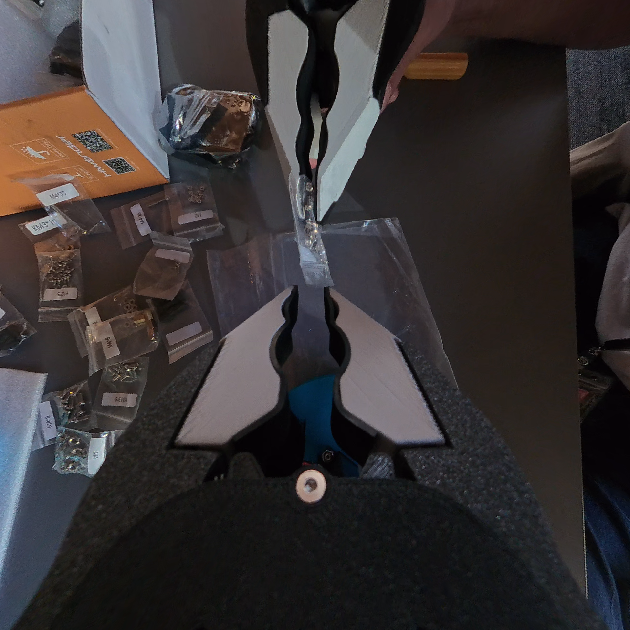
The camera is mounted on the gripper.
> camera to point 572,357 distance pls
Point 572,357 sits about 8.3 in away.
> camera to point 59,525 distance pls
Point 59,525 sits about 8.1 in away.
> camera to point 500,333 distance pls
Point 500,333 sits about 8.5 in away.
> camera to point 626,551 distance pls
Point 626,551 sits about 12.3 in away.
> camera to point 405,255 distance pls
Point 405,255 sits about 8.9 in away.
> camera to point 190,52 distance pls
Point 190,52 sits about 10.5 in away.
